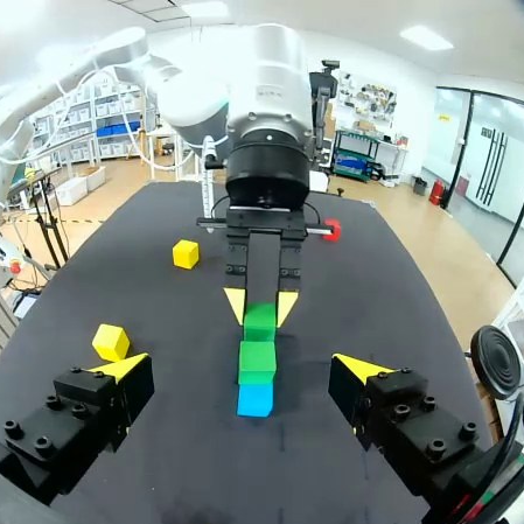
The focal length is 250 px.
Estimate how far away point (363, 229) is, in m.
0.526
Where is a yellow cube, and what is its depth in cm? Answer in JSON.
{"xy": [111, 341], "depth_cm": 22.4}
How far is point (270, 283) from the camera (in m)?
0.363
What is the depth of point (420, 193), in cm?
350.4
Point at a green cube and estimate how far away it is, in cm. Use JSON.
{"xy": [257, 370], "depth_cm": 18.9}
